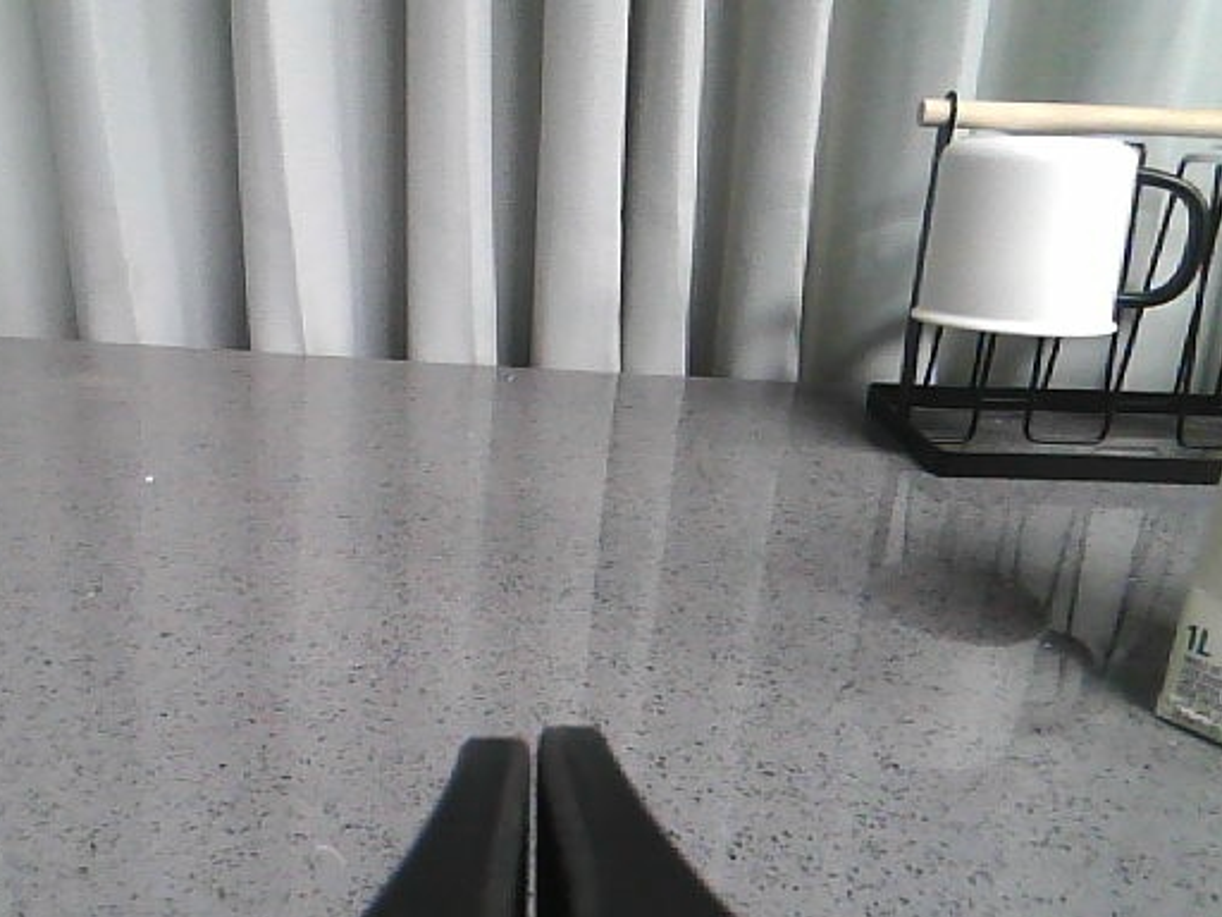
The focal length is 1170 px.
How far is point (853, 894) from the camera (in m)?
0.29
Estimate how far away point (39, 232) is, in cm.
77.5
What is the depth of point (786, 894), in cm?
29.0
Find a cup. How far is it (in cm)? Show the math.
Position in the image: (1029, 225)
Edge pixels: (1056, 335), (1069, 137)
Size in the image = √((1069 − 1056)² + (335 − 137)²) = 198 px
Physical size ≈ 8.8 cm
Distance from the camera = focal length × physical size ÷ size in the image = 1170 × 8.8 ÷ 198 = 52.0 cm
